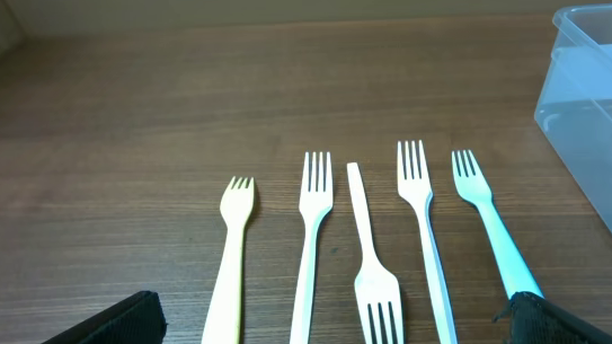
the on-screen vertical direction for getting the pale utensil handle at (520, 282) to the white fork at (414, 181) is up
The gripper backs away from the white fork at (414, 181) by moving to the left.
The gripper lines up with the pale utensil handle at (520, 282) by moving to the right.
